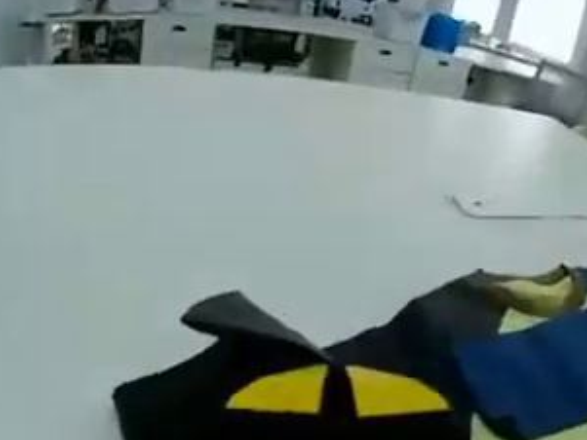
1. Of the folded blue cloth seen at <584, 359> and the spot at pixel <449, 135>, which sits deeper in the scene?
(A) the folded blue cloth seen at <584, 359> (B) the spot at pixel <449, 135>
(B)
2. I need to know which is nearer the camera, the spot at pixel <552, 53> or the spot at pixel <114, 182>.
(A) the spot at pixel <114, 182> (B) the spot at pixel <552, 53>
(A)
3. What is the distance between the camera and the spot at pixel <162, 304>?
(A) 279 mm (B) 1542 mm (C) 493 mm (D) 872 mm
(A)
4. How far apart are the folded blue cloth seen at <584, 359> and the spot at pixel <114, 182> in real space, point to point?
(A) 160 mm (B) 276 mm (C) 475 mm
(C)
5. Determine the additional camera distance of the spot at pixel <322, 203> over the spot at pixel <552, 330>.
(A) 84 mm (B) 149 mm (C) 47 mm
(B)
